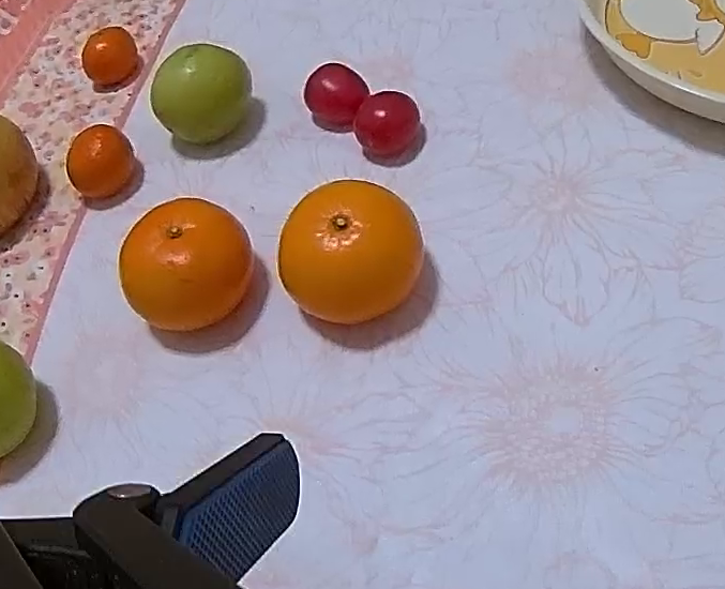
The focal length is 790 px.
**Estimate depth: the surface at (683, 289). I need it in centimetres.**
31.3 centimetres

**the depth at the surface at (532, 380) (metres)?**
0.305 metres

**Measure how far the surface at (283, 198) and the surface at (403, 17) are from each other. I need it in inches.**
5.7 inches

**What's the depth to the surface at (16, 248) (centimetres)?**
40.3 centimetres

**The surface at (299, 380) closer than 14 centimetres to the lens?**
no

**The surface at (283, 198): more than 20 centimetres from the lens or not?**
yes

